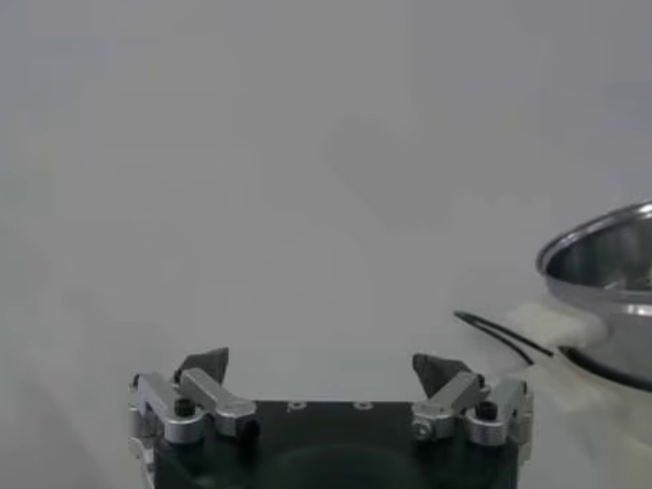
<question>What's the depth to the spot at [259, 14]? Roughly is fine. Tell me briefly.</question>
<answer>Around 24 in.</answer>
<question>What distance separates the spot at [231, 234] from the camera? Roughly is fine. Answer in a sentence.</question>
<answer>I'd estimate 25 in.</answer>
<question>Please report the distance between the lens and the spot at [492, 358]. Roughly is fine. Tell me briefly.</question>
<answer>27 in from the camera.</answer>
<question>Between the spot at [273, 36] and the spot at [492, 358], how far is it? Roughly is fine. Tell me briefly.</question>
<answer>Approximately 22 in.</answer>
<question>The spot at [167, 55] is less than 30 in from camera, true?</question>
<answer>yep</answer>
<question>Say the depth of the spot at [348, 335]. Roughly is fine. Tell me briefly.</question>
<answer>26 in, roughly.</answer>
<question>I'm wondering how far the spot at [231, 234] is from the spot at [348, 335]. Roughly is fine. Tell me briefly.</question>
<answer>Best guess: 9 in.</answer>
